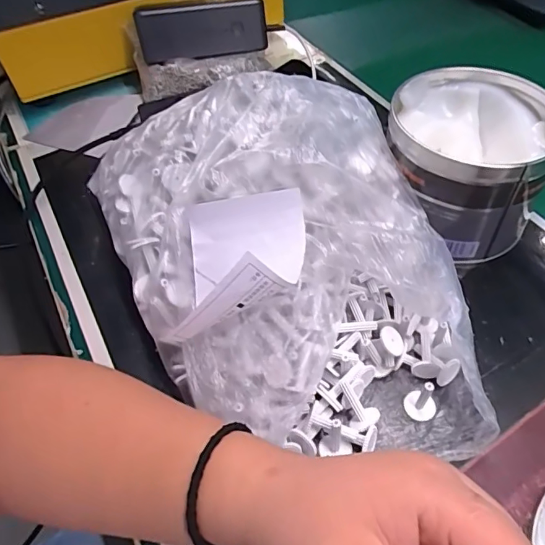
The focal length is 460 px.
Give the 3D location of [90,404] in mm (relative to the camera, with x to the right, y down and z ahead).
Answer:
(-93, 67, 248)

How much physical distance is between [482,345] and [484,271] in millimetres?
74

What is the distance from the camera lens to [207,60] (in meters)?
0.47

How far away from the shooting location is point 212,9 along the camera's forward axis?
45.8 centimetres

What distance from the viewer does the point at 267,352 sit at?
28.8 cm

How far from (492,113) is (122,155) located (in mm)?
297

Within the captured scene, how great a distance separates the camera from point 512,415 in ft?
0.95

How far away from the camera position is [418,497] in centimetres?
15.7

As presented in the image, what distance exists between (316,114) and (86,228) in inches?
9.09

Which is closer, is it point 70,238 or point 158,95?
point 70,238

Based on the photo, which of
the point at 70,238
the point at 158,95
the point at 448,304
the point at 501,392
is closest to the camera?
the point at 448,304

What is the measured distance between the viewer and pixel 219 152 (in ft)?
0.99

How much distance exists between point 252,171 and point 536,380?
0.781 feet

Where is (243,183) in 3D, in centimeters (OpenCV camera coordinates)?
(-1.8, -5.7, 29.7)

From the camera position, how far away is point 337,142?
0.32 m

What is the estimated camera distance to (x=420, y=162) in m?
0.32

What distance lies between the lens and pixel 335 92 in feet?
1.13

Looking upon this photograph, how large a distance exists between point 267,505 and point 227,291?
0.11 metres

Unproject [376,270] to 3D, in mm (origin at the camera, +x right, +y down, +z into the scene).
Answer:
(64, -1, 278)

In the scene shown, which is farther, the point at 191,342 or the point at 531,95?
the point at 531,95

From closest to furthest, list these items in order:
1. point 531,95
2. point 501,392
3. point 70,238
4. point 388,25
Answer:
point 501,392, point 531,95, point 70,238, point 388,25

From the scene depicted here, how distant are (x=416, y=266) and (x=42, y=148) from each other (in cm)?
41.6

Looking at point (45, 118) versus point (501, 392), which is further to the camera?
point (45, 118)
